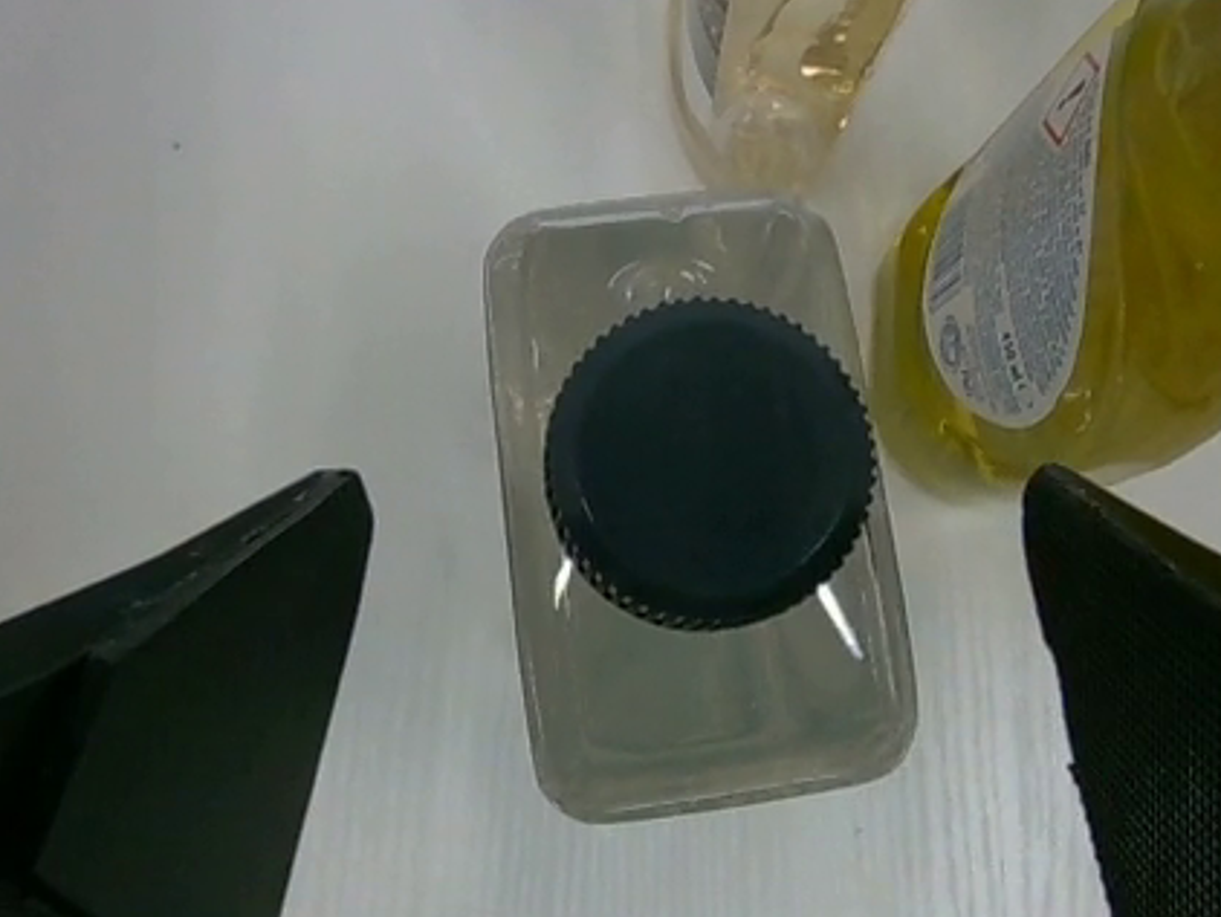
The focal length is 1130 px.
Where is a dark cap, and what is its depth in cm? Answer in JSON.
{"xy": [710, 449], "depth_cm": 11.6}
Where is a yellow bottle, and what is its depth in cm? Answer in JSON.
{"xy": [1213, 183], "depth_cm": 16.3}
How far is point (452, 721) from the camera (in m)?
0.276
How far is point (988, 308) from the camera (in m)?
0.238
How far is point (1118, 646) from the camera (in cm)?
11.5
